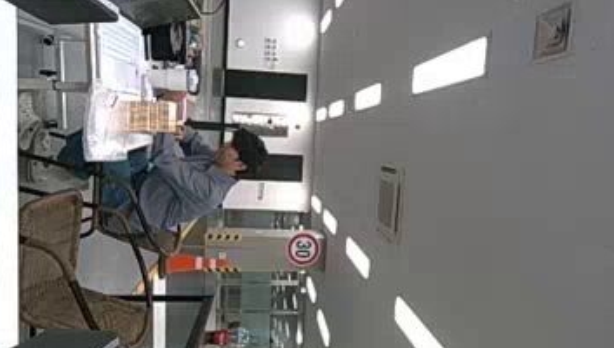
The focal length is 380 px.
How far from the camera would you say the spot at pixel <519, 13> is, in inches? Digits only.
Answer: 90.5
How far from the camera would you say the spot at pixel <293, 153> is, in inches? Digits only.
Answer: 334.1
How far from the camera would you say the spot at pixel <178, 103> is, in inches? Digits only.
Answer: 64.5
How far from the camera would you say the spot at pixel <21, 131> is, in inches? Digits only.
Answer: 71.7
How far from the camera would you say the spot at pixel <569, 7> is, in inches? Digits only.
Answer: 75.2
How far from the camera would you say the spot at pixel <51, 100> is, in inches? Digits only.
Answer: 83.4
